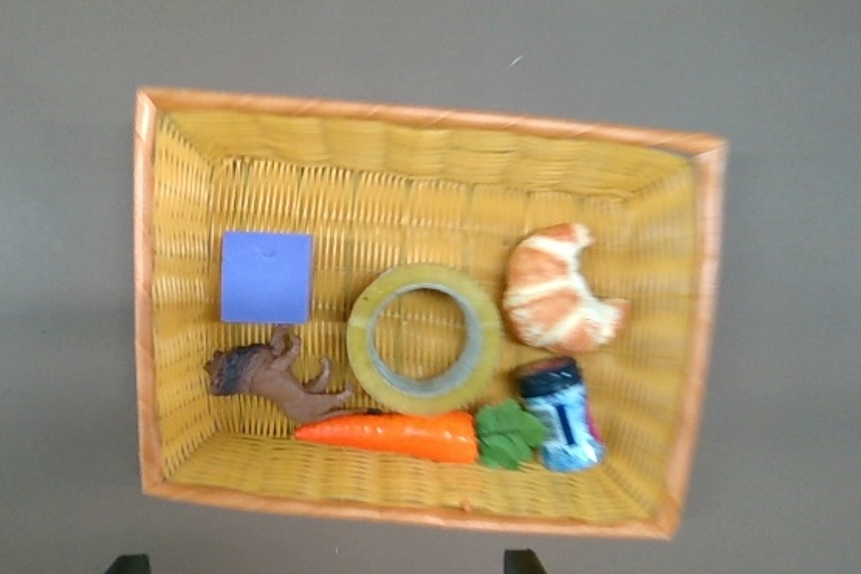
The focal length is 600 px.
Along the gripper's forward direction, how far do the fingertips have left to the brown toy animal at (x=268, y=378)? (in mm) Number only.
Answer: 292
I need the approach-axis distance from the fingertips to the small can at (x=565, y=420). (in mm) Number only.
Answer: 273
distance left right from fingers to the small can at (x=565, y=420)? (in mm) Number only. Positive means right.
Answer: +158
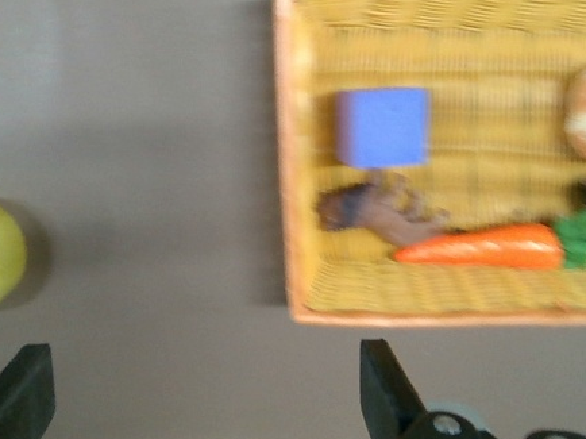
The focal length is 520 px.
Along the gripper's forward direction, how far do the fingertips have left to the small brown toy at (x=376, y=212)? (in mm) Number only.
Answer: 294
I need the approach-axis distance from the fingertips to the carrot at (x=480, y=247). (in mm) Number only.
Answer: 299
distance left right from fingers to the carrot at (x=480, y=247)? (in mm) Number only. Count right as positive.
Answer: +227
